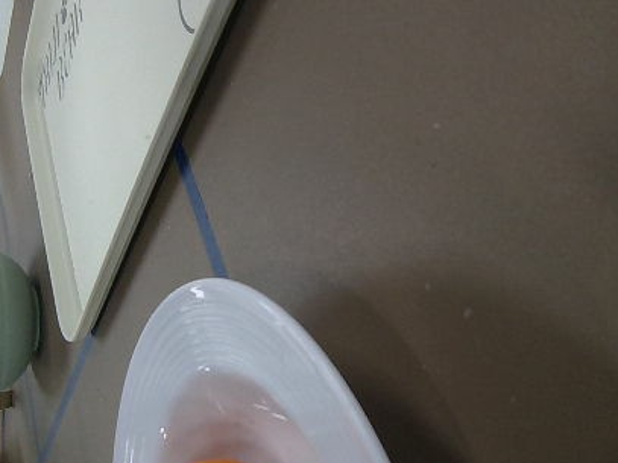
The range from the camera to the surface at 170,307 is 250 millimetres.
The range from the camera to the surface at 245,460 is 251 millimetres.
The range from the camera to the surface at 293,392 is 182 millimetres.
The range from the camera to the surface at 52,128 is 544 millimetres.
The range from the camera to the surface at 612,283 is 143 millimetres.
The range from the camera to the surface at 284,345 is 184 millimetres.
